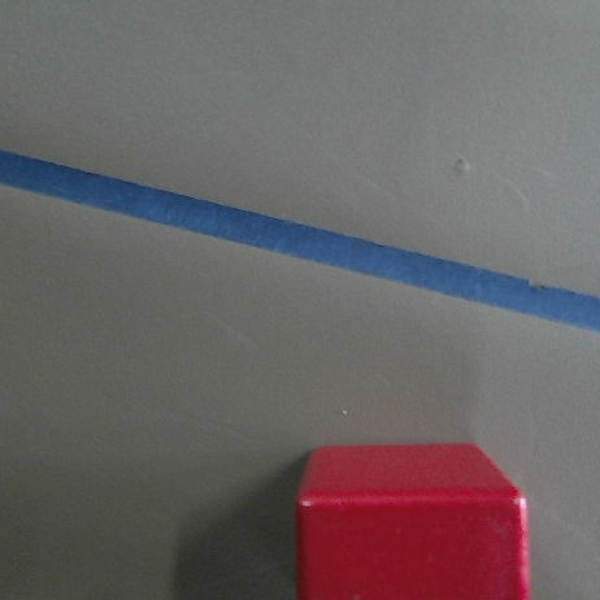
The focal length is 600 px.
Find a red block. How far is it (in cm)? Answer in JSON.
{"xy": [412, 527], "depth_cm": 12.8}
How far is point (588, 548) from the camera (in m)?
0.175
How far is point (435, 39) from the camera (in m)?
0.178
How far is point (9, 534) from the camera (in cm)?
17.7
